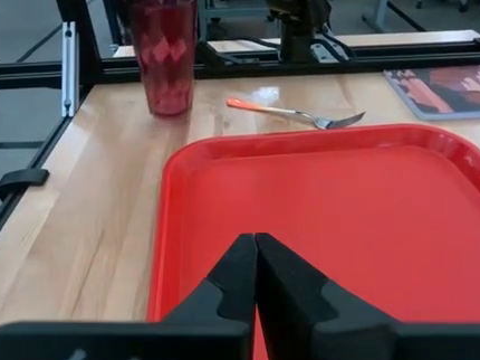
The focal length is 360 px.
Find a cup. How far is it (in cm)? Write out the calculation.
Position in the image: (164, 44)
Endpoints: (135, 49), (194, 49)
Apparent size = 194 − 135 = 59 px
True size ≈ 7.4 cm
Depth = focal length × true size / apparent size = 360 × 7.4 / 59 = 45.2 cm
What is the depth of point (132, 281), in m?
0.312
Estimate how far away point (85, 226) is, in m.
0.367
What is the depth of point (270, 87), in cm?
57.6
